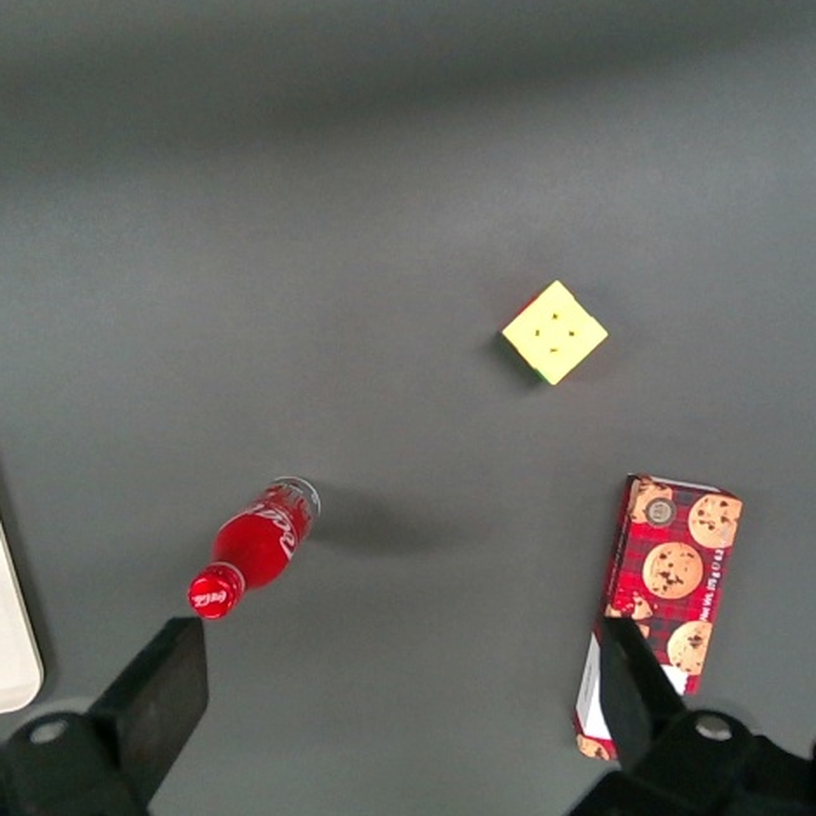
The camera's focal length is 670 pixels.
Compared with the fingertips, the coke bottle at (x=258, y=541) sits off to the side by 11 cm left.
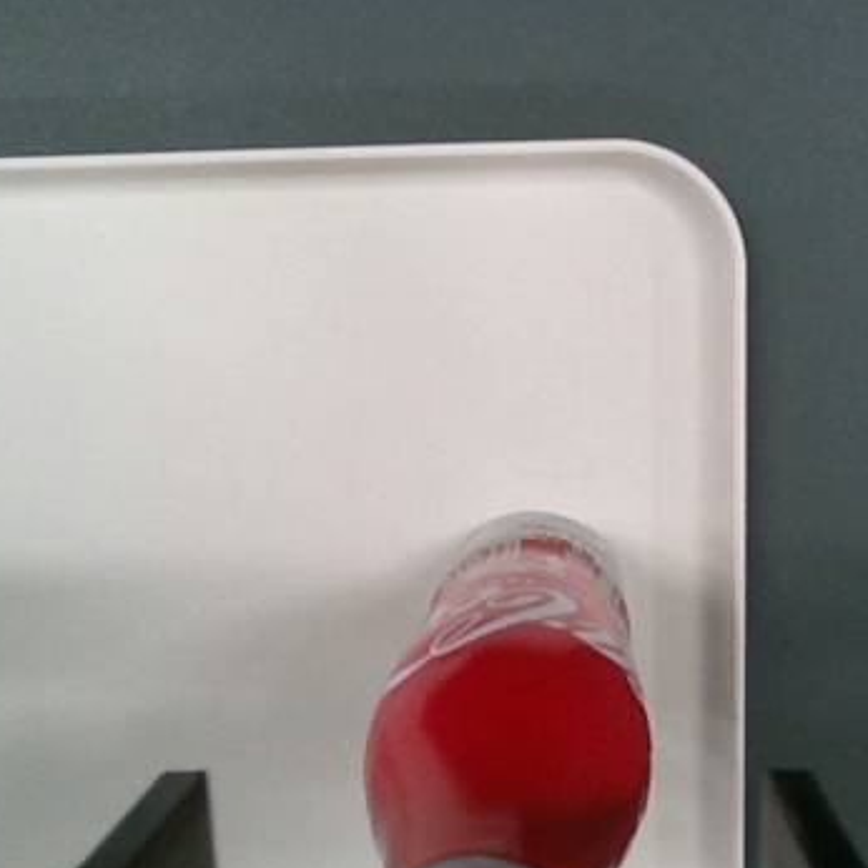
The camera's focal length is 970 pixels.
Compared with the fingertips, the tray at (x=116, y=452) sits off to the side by 11 cm left.
